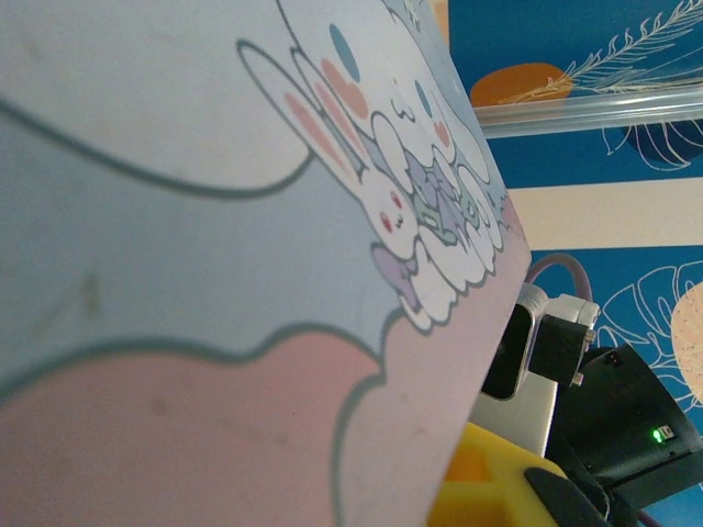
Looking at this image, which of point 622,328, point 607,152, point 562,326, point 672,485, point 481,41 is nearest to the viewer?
point 562,326

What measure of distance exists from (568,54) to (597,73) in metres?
0.076

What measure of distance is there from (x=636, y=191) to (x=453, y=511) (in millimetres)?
805

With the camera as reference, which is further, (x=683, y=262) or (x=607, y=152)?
(x=607, y=152)

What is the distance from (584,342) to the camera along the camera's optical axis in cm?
16.0

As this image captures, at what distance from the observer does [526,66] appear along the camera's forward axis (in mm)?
644

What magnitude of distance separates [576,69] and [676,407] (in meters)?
0.605

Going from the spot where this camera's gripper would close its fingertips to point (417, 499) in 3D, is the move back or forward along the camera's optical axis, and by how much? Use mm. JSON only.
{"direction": "back", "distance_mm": 36}

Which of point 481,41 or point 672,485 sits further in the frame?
point 481,41

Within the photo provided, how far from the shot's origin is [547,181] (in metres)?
0.740

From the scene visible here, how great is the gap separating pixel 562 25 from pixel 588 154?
0.248 m

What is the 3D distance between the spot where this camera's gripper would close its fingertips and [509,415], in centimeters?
11.0

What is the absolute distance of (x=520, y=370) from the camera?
0.527ft

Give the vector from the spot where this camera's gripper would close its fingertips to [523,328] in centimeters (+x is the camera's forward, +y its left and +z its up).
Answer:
(6.3, -6.0, 1.0)

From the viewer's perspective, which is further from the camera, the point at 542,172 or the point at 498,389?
the point at 542,172

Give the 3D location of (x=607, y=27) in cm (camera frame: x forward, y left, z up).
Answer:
(56.7, -33.9, 30.9)

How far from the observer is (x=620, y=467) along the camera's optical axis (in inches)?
8.26

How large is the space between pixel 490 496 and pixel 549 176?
77.7 centimetres

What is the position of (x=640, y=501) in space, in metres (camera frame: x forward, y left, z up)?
(0.217, -0.146, -0.122)

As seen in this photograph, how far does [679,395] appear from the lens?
638 mm

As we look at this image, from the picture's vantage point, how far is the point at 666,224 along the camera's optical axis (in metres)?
0.687

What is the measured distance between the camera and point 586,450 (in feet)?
0.700

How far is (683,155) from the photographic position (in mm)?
700

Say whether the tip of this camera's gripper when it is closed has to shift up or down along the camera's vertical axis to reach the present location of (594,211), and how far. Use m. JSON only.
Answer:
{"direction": "up", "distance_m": 0.118}

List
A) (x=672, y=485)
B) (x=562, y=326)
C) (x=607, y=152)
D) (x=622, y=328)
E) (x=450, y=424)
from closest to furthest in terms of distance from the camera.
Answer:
(x=450, y=424), (x=562, y=326), (x=672, y=485), (x=622, y=328), (x=607, y=152)

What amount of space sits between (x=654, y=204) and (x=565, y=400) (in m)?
0.629

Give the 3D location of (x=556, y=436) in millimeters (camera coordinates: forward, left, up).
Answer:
(220, -104, -90)
